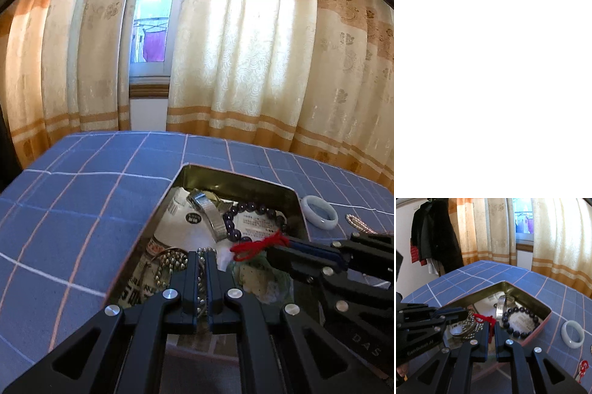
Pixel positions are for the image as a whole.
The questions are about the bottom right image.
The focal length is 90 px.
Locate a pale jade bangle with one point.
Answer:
(572,336)

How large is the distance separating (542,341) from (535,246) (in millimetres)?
647

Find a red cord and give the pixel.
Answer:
[488, 318]

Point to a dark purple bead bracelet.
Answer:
[521, 323]

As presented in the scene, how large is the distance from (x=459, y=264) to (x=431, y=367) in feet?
3.694

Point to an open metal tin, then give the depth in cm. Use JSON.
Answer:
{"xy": [528, 296], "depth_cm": 19.2}

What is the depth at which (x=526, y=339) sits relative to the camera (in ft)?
0.359

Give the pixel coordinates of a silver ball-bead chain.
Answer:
(471, 320)

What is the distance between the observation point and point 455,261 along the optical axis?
945 millimetres

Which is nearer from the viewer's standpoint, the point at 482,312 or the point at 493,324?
the point at 493,324

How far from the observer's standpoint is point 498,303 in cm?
20.8

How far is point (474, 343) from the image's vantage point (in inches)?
2.90

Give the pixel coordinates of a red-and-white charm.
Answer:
[583,368]

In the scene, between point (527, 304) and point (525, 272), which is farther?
point (525, 272)

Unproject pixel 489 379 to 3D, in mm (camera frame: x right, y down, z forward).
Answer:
(-4, 127, 98)

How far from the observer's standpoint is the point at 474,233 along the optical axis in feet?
2.800

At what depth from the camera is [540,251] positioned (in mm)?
566

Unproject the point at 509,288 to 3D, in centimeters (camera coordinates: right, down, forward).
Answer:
(4.2, -2.0, 23.8)

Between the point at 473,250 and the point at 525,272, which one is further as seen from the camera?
the point at 473,250

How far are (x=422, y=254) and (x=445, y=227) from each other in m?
0.359

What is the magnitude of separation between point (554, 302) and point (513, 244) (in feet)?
2.187

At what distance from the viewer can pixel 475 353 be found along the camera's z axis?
65 mm

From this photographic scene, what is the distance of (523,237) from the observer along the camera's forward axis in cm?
72.6
